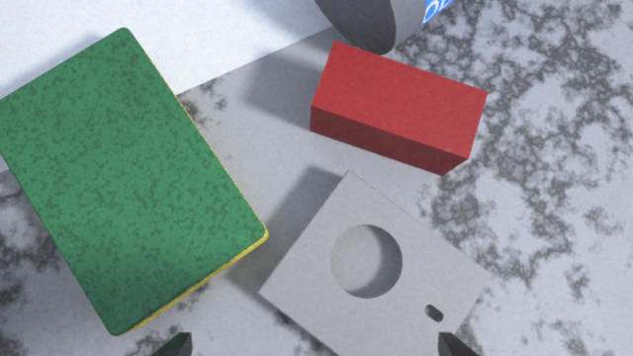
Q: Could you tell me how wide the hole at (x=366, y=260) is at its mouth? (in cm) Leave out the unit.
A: 2.8
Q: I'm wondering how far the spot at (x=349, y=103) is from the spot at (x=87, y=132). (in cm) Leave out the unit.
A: 10.0
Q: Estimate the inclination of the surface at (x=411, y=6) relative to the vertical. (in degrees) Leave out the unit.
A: 27
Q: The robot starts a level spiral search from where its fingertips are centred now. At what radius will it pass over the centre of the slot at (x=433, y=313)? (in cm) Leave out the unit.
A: 4.6
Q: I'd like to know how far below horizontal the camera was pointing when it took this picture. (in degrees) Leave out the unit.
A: 79
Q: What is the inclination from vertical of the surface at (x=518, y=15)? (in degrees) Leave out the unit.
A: 90
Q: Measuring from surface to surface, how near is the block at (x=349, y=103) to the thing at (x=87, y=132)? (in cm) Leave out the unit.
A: 3.9
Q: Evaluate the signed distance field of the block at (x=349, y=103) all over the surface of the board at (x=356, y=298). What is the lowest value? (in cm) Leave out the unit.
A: 1.4
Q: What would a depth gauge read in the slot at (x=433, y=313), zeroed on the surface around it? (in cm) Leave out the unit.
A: 0.5
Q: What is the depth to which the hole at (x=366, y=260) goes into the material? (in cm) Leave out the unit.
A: 0.8
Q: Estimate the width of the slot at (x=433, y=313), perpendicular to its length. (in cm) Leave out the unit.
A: 0.4
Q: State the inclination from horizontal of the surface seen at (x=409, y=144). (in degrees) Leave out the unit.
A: 89
